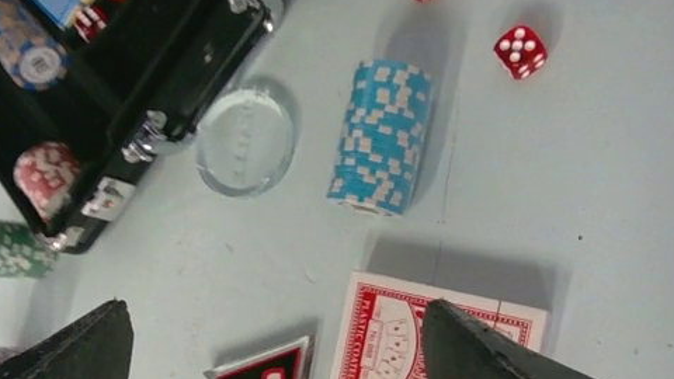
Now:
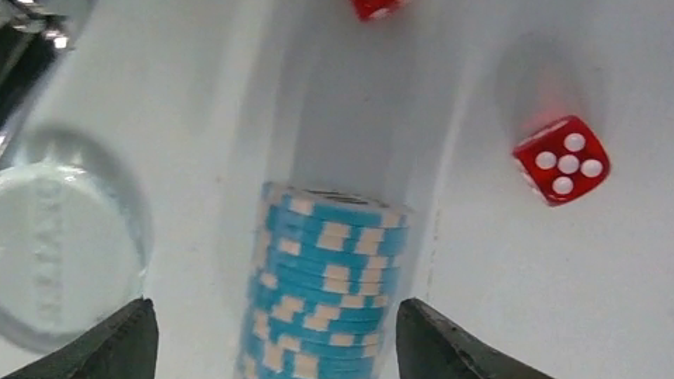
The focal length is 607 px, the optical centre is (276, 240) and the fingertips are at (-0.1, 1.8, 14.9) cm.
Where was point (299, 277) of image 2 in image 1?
[364, 97]
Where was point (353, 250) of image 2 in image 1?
[391, 81]
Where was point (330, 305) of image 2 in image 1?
[379, 109]
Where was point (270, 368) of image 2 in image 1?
[347, 150]
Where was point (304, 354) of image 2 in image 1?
[364, 137]
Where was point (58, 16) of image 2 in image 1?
[269, 8]
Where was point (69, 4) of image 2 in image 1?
[274, 1]
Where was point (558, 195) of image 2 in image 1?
[519, 71]
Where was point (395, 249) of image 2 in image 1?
[417, 87]
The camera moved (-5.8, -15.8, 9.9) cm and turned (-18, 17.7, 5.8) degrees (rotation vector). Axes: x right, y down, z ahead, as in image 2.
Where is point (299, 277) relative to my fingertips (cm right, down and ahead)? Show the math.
Same point in image 1: (364, 97)
Lens distortion: small
Corrected for the turn = (364, 97) rotated by (18, -17.7, -5.8) degrees = (145, -131)
Parallax in y = -131 - 277 = -408 px
Pixels from centre = -131 - 240 = -371 px
Depth = (focal length * move down - pixels from centre * move ahead) / parallax = (607 * (-15.8) - (-371) * 9.9) / (-408) = (-9590.6 - (-3672.9)) / (-408) = -5917.7 / (-408) = 14.5 cm
Right of the camera = (x - centre x) * depth / focal length = (299 - 276) * 14.5 / 607 = 0.5 cm
Down from the camera = (y - centre y) * depth / focal length = (277 - 240) * 14.5 / 607 = 0.9 cm
From the fingertips = (right, down, depth) - fingertips = (0.5, 0.9, 14.5) - (-0.1, 1.8, 14.9) = (0.6, -0.9, -0.4) cm
Between the fingers? yes
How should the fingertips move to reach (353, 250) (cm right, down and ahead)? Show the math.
Same point in image 1: (391, 81)
Lens distortion: small
Corrected for the turn = (391, 81) rotated by (18, -17.7, -5.8) degrees = (174, -151)
Parallax in y = -151 - 250 = -401 px
Pixels from centre = -151 - 240 = -391 px
Depth = (focal length * move down - pixels from centre * move ahead) / parallax = (607 * (-15.8) - (-391) * 9.9) / (-401) = (-9590.6 - (-3870.9)) / (-401) = -5719.7 / (-401) = 14.3 cm
Right of the camera = (x - centre x) * depth / focal length = (353 - 276) * 14.3 / 607 = 1.8 cm
Down from the camera = (y - centre y) * depth / focal length = (250 - 240) * 14.3 / 607 = 0.2 cm
From the fingertips = (right, down, depth) - fingertips = (1.8, 0.2, 14.3) - (-0.1, 1.8, 14.9) = (1.9, -1.6, -0.6) cm
Between the fingers? maybe
